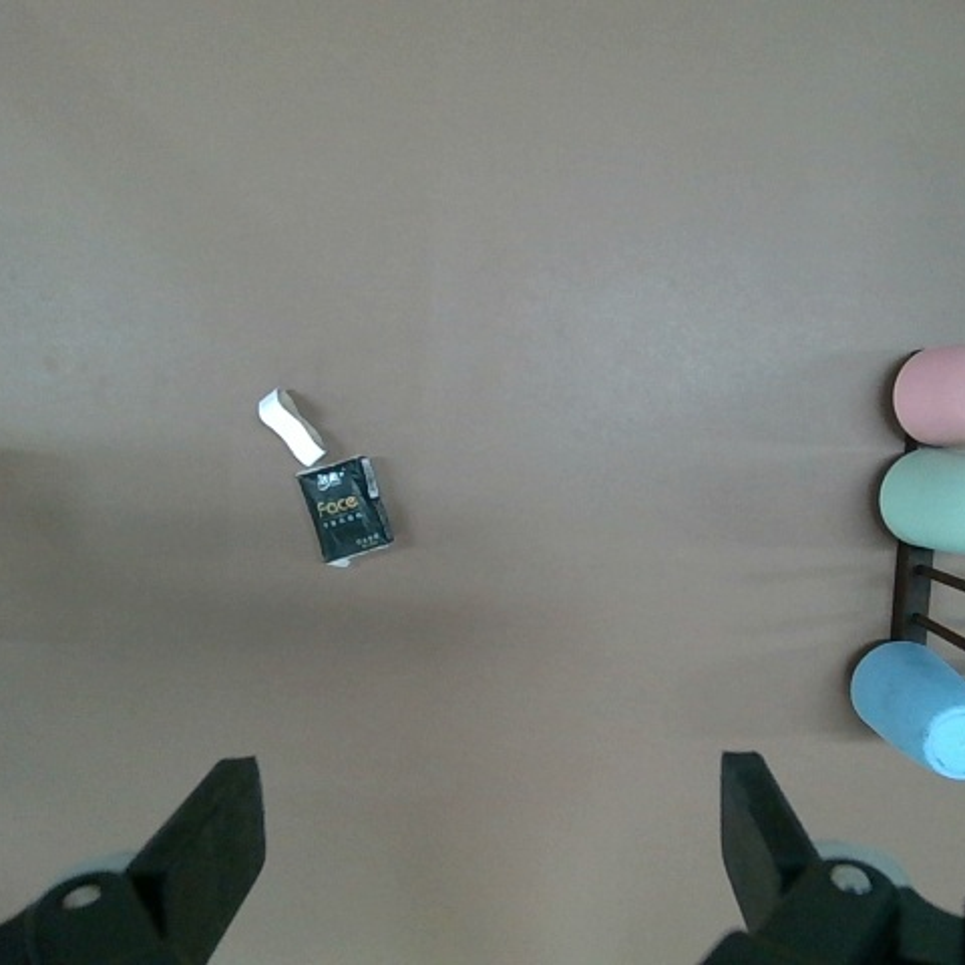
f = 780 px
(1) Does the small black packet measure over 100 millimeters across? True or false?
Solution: False.
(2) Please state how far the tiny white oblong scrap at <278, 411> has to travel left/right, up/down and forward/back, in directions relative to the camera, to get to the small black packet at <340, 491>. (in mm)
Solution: Right: 48 millimeters; down: 62 millimeters; forward: 2 millimeters.
